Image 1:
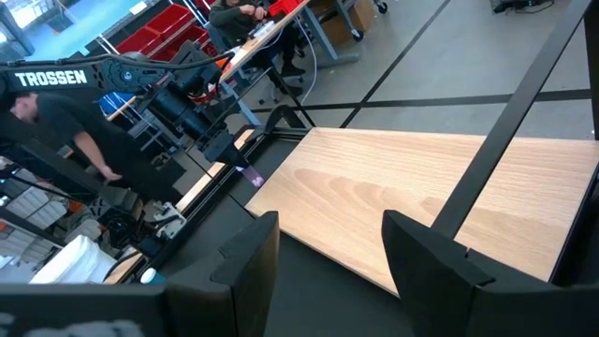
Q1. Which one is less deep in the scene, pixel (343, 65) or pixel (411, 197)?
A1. pixel (411, 197)

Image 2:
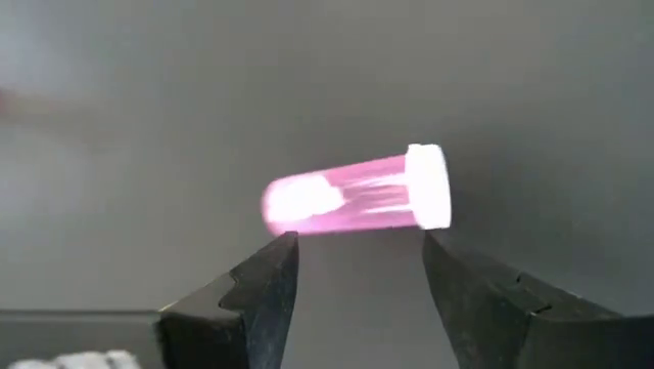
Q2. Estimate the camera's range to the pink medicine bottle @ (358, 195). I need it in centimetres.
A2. 11

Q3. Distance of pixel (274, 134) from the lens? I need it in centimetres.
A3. 15

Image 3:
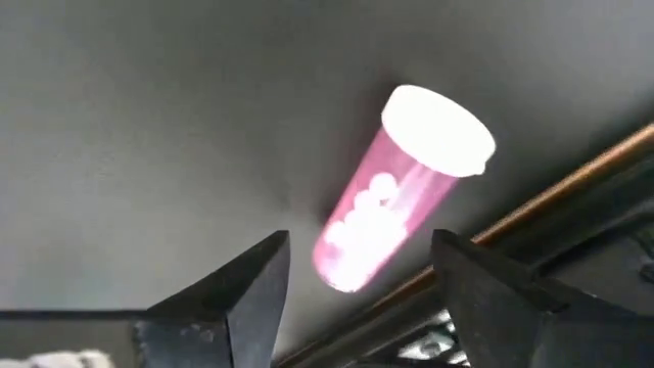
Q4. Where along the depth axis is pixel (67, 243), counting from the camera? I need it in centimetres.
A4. 12

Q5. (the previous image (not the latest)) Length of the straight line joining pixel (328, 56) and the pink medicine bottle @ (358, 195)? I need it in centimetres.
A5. 6

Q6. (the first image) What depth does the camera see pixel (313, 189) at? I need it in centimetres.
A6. 44

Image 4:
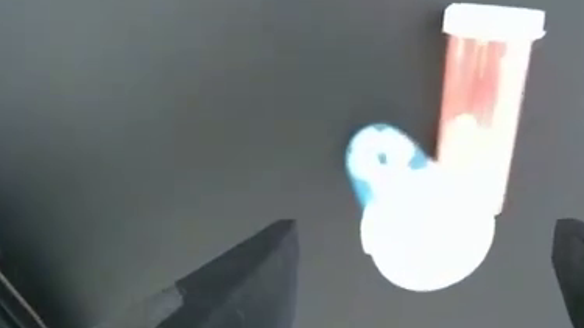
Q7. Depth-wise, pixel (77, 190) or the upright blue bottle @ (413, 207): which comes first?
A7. upright blue bottle @ (413, 207)

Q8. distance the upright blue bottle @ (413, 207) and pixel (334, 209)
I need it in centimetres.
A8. 6

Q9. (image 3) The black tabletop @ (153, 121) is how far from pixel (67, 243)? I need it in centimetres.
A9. 6

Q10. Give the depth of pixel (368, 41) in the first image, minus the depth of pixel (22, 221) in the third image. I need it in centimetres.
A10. 316

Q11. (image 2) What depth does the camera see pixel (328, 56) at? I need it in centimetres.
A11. 13

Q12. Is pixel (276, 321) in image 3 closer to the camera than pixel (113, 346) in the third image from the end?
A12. no

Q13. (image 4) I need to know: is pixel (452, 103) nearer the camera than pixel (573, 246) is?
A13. no

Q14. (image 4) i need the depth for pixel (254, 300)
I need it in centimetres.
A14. 8

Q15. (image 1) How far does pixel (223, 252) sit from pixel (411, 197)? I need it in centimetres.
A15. 29

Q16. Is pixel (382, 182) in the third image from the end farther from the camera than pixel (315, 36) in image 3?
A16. yes

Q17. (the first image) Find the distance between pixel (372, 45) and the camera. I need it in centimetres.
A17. 314

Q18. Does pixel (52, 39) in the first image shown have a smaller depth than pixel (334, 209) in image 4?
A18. no

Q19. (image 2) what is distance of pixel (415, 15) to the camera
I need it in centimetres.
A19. 12

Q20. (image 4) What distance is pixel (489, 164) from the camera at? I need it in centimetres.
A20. 14

